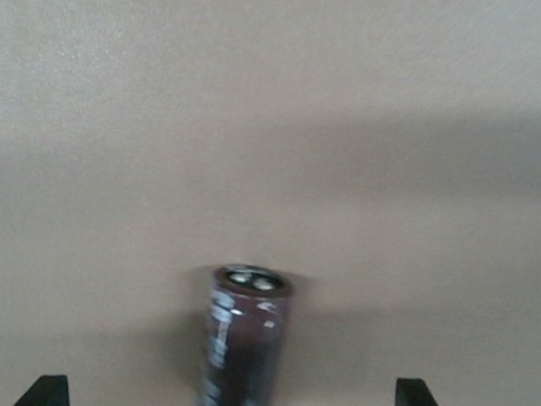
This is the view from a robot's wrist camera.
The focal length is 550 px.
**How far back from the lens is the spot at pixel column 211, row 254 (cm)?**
about 21 centimeters

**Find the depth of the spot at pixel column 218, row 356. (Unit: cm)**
about 19 centimeters

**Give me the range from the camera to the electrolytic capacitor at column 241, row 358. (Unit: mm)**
about 190 millimeters

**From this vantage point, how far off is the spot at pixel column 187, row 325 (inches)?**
about 8 inches

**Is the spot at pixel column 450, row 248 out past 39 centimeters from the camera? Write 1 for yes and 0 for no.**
0

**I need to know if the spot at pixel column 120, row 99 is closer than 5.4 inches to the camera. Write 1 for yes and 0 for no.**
0

